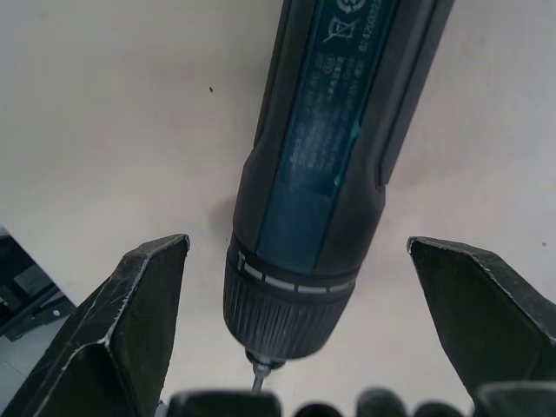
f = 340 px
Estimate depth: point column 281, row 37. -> That's 8 centimetres.
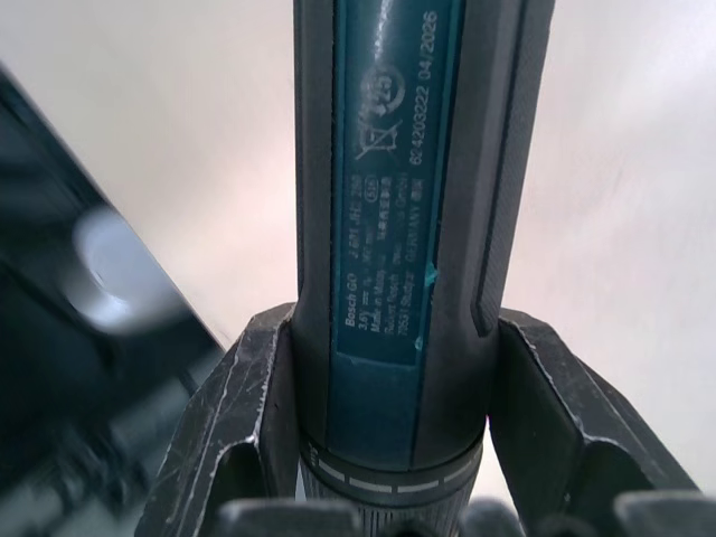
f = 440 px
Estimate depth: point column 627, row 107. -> That's 15 centimetres.
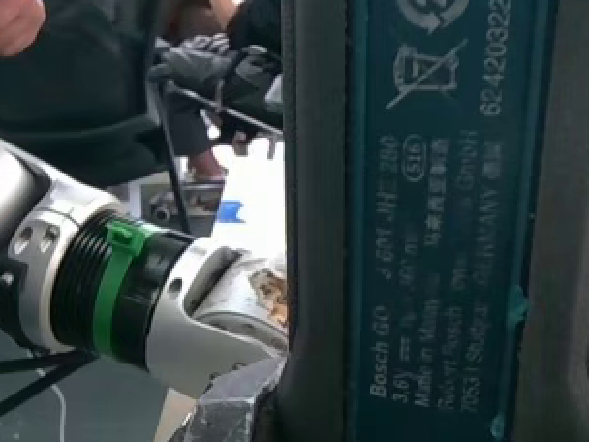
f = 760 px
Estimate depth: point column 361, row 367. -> That's 7 centimetres.
